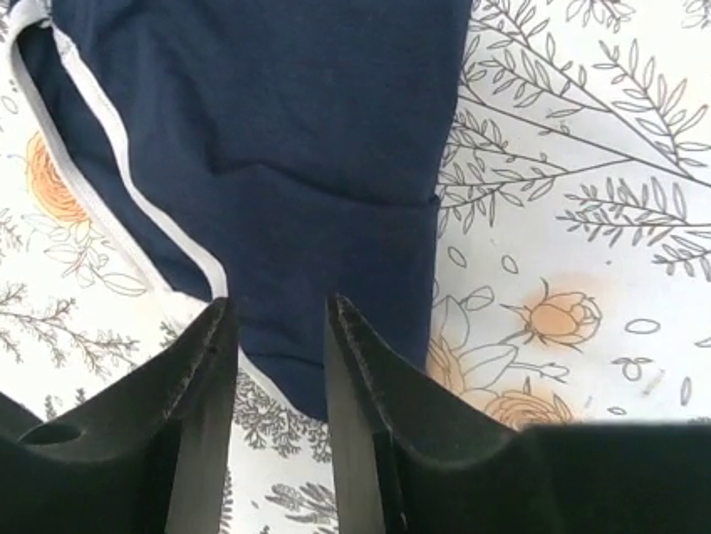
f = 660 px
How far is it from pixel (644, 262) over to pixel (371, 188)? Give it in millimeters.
78

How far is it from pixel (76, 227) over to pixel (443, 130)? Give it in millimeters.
149

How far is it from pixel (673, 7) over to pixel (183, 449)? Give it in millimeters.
164

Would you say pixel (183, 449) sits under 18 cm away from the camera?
Yep.

